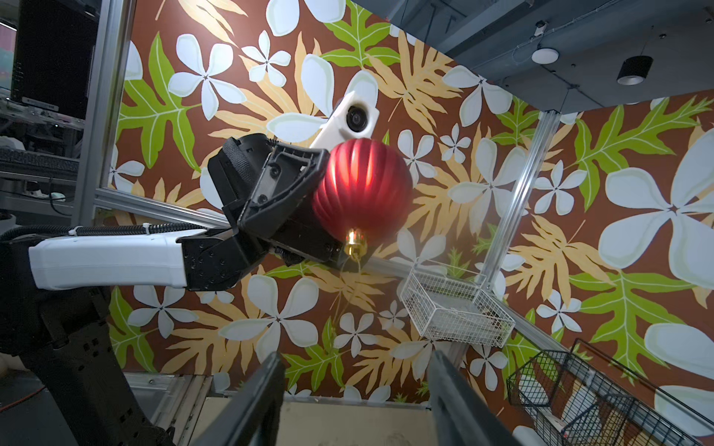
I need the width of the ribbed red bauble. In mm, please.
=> About 53 mm.
